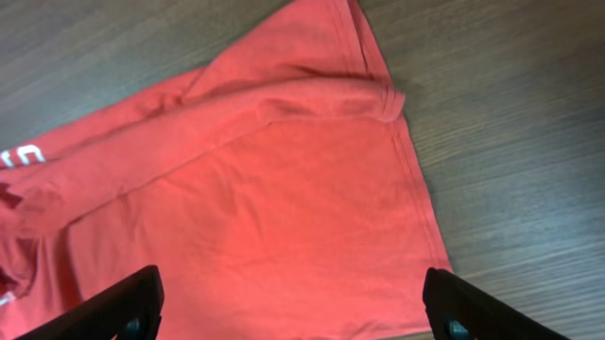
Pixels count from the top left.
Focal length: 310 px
the red cloth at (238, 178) distance along gripper axis	204 millimeters
the red cloth left/right from fingers	62 millimeters left
